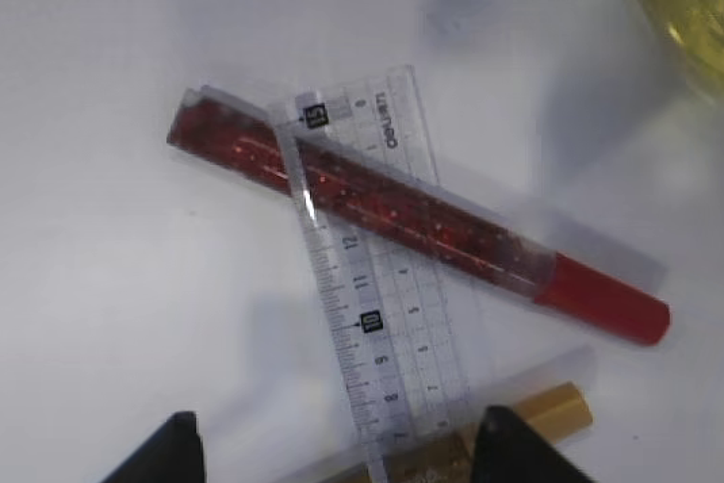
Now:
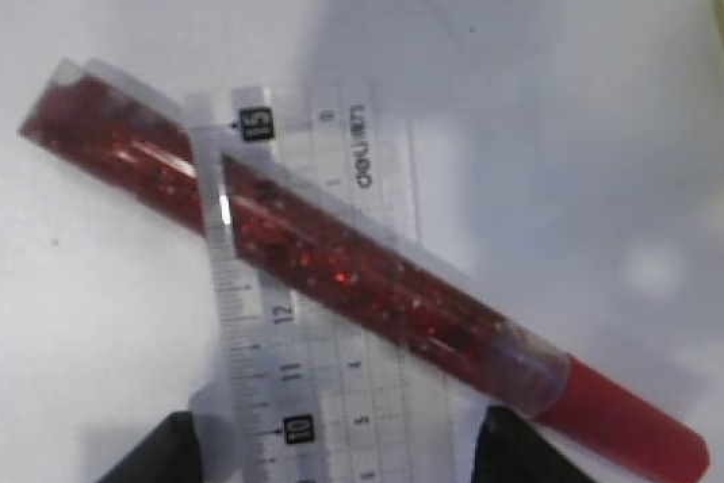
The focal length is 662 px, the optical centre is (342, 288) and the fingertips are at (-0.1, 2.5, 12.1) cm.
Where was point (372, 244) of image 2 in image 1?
[404, 188]
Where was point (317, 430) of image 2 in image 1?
[384, 320]
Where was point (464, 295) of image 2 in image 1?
[473, 217]
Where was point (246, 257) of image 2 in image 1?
[320, 207]
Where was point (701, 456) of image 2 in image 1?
[664, 315]
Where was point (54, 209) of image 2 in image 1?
[189, 192]
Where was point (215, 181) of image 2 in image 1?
[294, 158]
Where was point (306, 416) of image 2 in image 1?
[375, 311]
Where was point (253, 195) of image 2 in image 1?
[320, 164]
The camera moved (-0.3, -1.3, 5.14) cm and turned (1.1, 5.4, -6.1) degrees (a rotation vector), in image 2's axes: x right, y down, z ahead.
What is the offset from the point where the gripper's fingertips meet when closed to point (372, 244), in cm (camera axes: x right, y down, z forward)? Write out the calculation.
Match in image 1: (404, 188)
Lens distortion: small
Without the rotation = (404, 188) rotated by (-1.1, -5.4, 6.1) degrees = (351, 205)
Shift in y = 205 − 244 = -39 px
Pixels from centre = 205 − 288 = -83 px
Depth = (focal length × move down − pixels from centre × move ahead) / shift = (662 × (-1.3) − (-83) × 5.14) / (-39) = (-860.6 − (-426.62)) / (-39) = -433.98 / (-39) = 11.1 cm
Right of the camera = (x − centre x) × depth / focal length = (372 − 342) × 11.1 / 662 = 0.5 cm
Down from the camera = (y − centre y) × depth / focal length = (244 − 288) × 11.1 / 662 = -0.7 cm
Offset = (right, down, depth) − fingertips = (0.5, -0.7, 11.1) − (-0.1, 2.5, 12.1) = (0.6, -3.2, -1.0) cm
Between the fingers? no
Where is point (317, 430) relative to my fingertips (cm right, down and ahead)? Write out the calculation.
Match in image 1: (384, 320)
Lens distortion: small
Without the rotation = (384, 320) rotated by (-1.1, -5.4, 6.1) degrees = (317, 334)
Shift in y = 334 − 430 = -96 px
Pixels from centre = 334 − 288 = 46 px
Depth = (focal length × move down − pixels from centre × move ahead) / shift = (662 × (-1.3) − 46 × 5.14) / (-96) = (-860.6 − 236.44) / (-96) = -1097.04 / (-96) = 11.4 cm
Right of the camera = (x − centre x) × depth / focal length = (317 − 342) × 11.4 / 662 = -0.4 cm
Down from the camera = (y − centre y) × depth / focal length = (430 − 288) × 11.4 / 662 = 2.4 cm
Offset = (right, down, depth) − fingertips = (-0.4, 2.4, 11.4) − (-0.1, 2.5, 12.1) = (-0.3, -0.1, -0.7) cm
Between the fingers? yes
